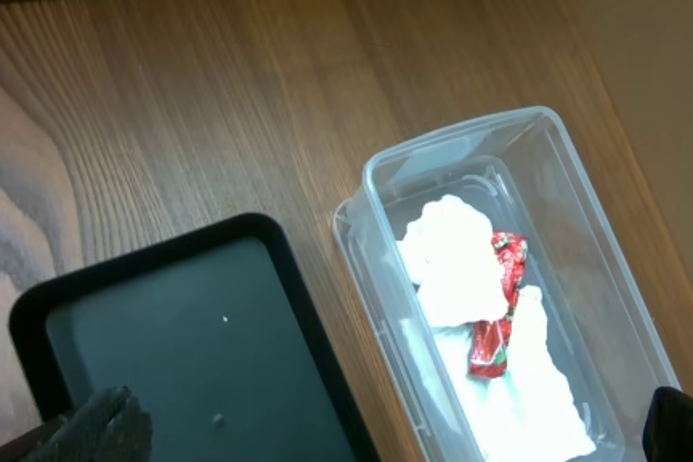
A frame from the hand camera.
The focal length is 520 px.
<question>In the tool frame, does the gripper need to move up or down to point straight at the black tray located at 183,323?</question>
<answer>Down</answer>
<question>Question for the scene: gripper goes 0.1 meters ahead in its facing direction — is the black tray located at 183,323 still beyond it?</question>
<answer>Yes</answer>
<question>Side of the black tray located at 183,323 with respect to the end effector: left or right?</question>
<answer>Left</answer>
